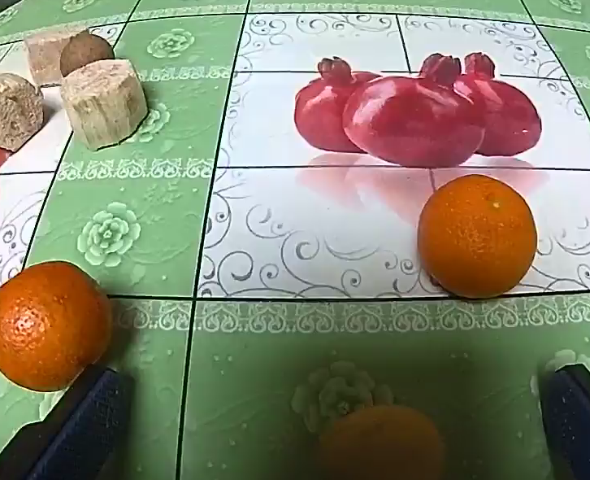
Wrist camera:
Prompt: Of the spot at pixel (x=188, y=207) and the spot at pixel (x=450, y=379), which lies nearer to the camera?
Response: spot at pixel (x=450, y=379)

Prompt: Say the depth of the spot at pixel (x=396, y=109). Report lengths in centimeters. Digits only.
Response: 16.8

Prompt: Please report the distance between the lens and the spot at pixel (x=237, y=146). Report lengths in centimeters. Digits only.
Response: 16.1

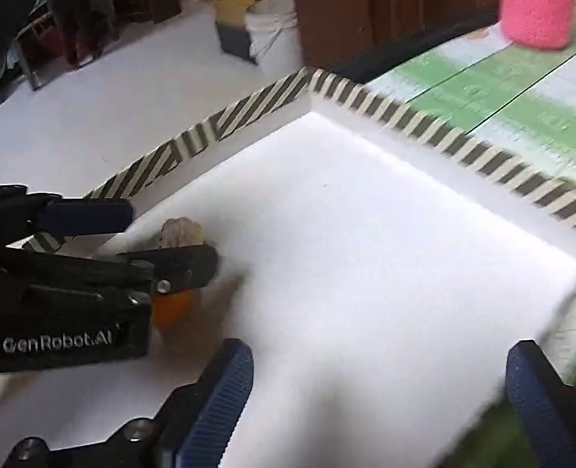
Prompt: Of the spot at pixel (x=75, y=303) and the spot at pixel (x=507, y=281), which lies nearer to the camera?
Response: spot at pixel (x=75, y=303)

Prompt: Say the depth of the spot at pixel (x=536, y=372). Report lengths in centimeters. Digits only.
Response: 8.3

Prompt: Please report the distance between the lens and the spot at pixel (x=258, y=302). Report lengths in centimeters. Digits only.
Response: 20.0

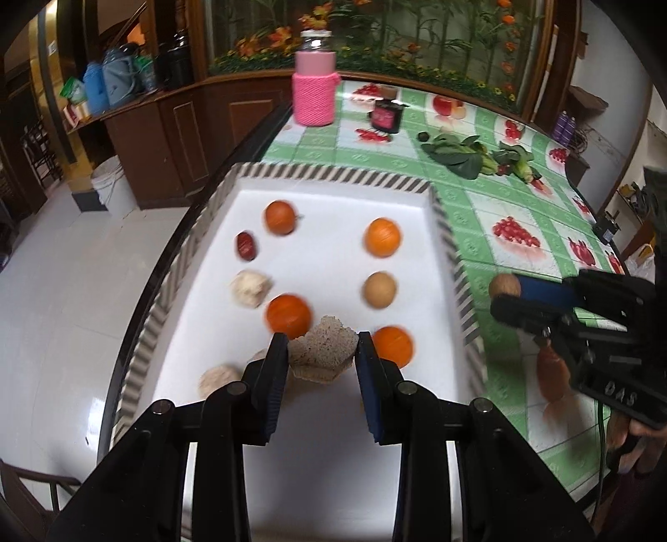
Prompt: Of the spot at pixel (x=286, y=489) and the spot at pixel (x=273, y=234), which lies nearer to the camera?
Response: spot at pixel (x=286, y=489)

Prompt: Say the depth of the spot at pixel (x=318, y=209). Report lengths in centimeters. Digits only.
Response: 26.5

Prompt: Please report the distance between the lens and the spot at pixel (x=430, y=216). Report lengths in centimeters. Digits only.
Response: 25.4

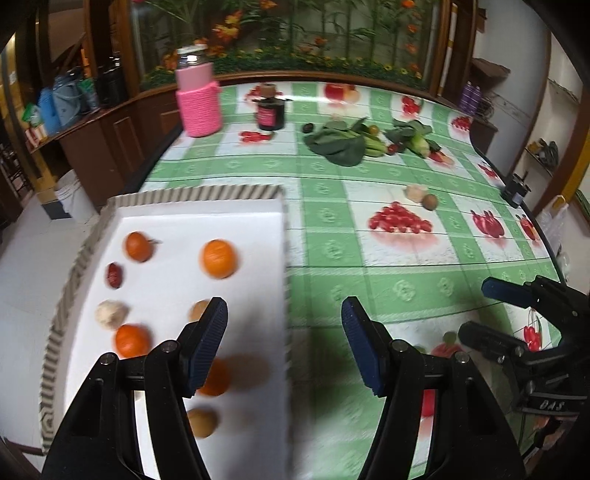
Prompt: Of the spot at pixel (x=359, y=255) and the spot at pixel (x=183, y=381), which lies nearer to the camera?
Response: spot at pixel (x=183, y=381)

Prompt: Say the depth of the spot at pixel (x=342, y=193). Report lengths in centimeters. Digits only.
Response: 28.2

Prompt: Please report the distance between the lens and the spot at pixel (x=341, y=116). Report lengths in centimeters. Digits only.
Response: 45.1

